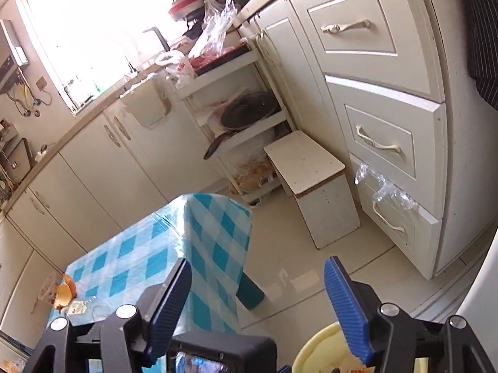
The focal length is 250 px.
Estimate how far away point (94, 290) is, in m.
0.45
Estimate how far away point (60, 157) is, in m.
1.02
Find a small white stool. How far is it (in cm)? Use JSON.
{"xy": [313, 177], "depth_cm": 69.6}
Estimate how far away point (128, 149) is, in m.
1.11
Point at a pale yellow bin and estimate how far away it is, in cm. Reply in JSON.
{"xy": [326, 351], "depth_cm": 37.2}
